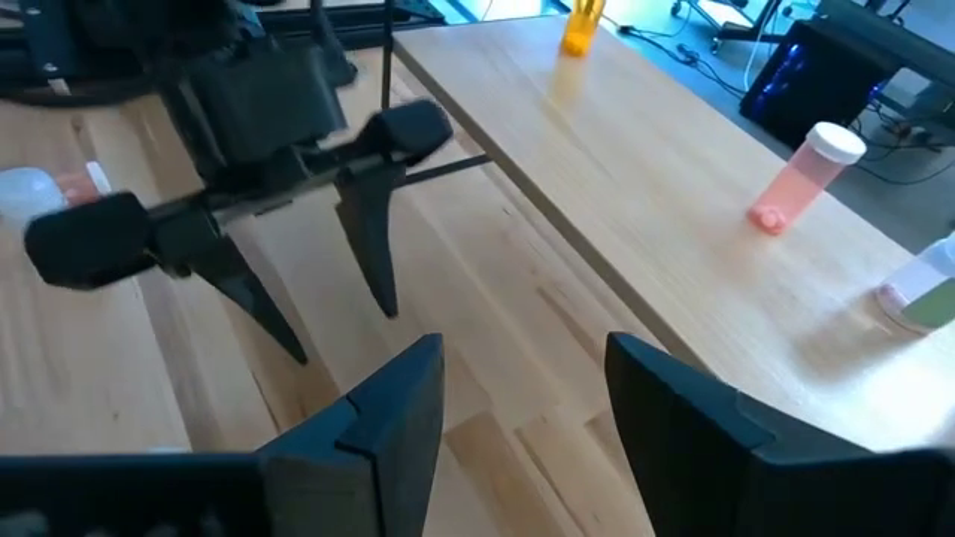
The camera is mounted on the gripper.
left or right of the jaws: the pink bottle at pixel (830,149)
Right for the pink bottle at pixel (830,149).
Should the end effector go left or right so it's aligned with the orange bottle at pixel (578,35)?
I'm going with right.
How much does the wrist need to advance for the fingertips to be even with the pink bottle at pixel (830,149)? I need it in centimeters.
Roughly 15.1 centimeters ahead of the tips.
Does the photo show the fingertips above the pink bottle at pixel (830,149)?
No.
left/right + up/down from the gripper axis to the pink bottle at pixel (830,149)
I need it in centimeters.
The in-plane displacement from the gripper axis to the pink bottle at pixel (830,149) amounts to 16.1 centimeters right and 2.8 centimeters up.
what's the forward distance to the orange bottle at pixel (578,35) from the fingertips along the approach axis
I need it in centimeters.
I'd say 32.1 centimeters.
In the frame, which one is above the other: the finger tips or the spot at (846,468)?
In the frame, the finger tips are above the spot at (846,468).
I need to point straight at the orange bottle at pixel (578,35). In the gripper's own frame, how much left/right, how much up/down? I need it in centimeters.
It's 5.9 centimeters right and 9.5 centimeters up in the gripper's frame.
